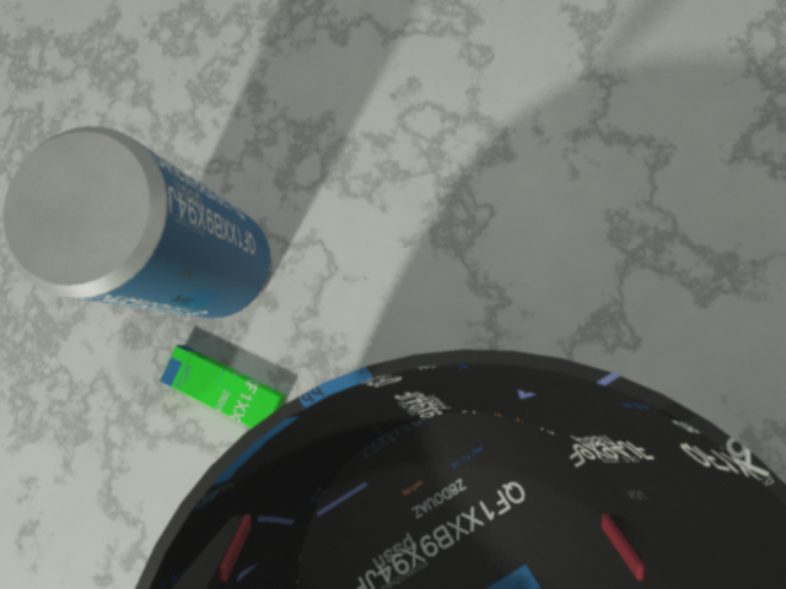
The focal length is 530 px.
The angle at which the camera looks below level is 81 degrees.
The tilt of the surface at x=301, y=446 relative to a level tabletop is 76 degrees.
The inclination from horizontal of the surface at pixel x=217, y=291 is 90 degrees.
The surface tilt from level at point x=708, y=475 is 79 degrees.
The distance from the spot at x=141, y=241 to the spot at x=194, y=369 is 12.6 centimetres.
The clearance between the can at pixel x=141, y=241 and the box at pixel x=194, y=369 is 1.9 centimetres.
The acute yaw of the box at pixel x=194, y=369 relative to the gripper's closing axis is 25 degrees.
